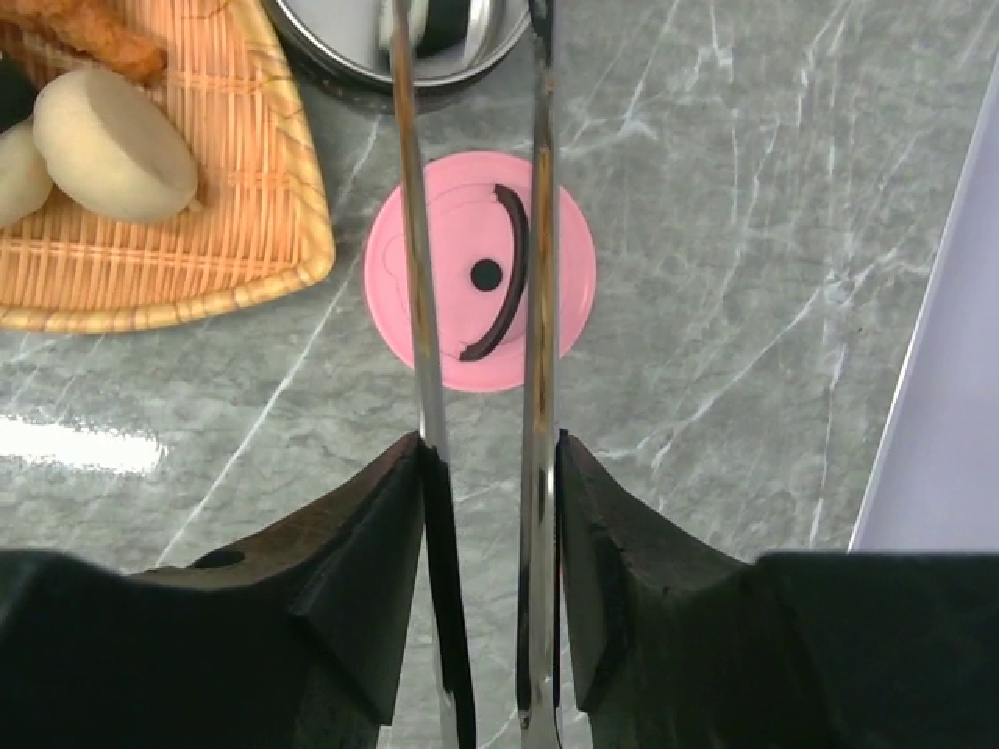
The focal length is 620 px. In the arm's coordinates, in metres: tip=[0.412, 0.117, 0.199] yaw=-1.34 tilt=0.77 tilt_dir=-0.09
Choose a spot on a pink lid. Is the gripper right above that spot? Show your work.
Pink lid: pixel (470, 219)
Going straight down, the gripper lands at: (406, 358)
Offset right in the image: about 0.034 m
Offset up in the image: about 0.069 m
Image right, in the arm's axes = (cos(yaw), sin(yaw)) = (cos(-1.34), sin(-1.34)) = (0.229, -0.973)
Image up, in the arm's axes = (-sin(yaw), cos(yaw)) = (0.973, 0.229)
Move = offset right * image right + offset up * image up = 0.034 * (0.229, -0.973) + 0.069 * (0.973, 0.229) = (0.075, -0.017) m
Goal = tip + move = (0.412, 0.117) + (0.075, -0.017) = (0.487, 0.100) m
Distance to move = sqrt(0.075^2 + (-0.017)^2) = 0.077 m
Lined up (within 0.02 m)? 0.077 >= 0.02, so no
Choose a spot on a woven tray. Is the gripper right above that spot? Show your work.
Woven tray: pixel (81, 272)
Going straight down, the gripper lands at: (406, 358)
Offset right in the image: about -0.140 m
Offset up in the image: about 0.043 m
Image right, in the arm's axes = (cos(yaw), sin(yaw)) = (cos(-1.34), sin(-1.34)) = (0.229, -0.973)
Image up, in the arm's axes = (-sin(yaw), cos(yaw)) = (0.973, 0.229)
Move = offset right * image right + offset up * image up = -0.140 * (0.229, -0.973) + 0.043 * (0.973, 0.229) = (0.010, 0.146) m
Goal = tip + move = (0.412, 0.117) + (0.010, 0.146) = (0.422, 0.263) m
Distance to move = sqrt(0.010^2 + 0.146^2) = 0.146 m
Lined up (within 0.02 m)? 0.146 >= 0.02, so no
